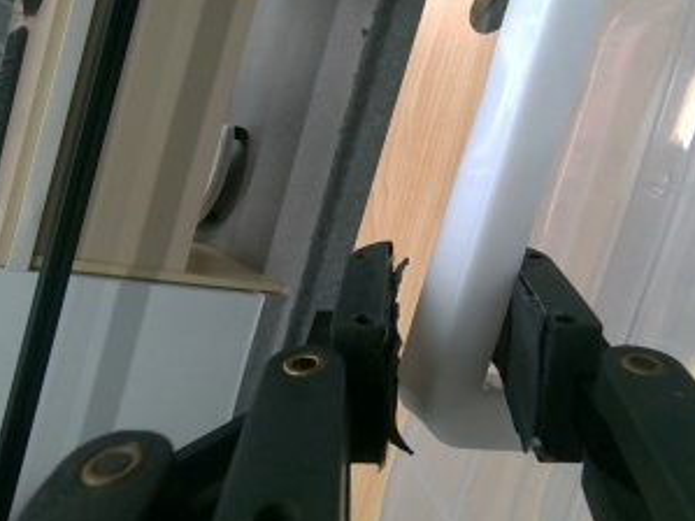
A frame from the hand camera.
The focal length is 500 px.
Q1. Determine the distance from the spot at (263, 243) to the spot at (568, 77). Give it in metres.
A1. 1.584

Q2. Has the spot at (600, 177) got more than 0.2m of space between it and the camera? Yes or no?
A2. Yes

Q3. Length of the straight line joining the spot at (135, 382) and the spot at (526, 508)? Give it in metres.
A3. 1.237

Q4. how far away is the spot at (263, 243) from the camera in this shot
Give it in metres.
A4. 1.642

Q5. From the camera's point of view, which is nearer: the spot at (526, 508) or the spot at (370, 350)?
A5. spot at (370, 350)

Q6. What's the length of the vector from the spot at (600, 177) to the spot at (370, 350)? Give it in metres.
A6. 0.301

